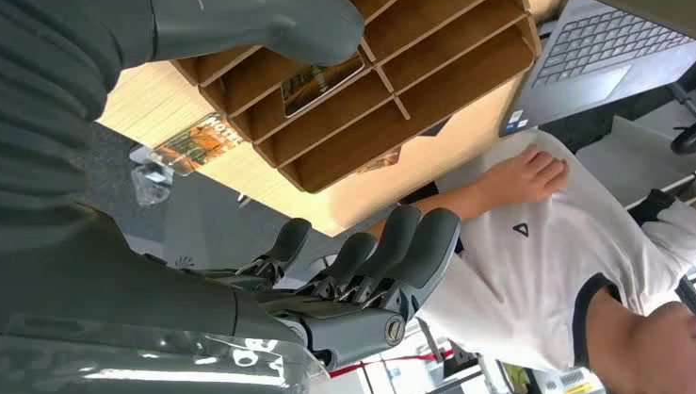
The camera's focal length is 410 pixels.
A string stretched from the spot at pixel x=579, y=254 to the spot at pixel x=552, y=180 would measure 12.4 centimetres.
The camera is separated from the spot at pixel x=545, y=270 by 58.5 centimetres.
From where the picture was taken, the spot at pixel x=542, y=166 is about 57.9 centimetres away.
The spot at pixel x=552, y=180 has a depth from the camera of 58.1 centimetres.
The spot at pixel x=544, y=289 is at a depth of 58.0 centimetres.
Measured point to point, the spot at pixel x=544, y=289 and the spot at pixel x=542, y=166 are 18.1 centimetres apart.
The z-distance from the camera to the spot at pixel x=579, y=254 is 59.6 centimetres.
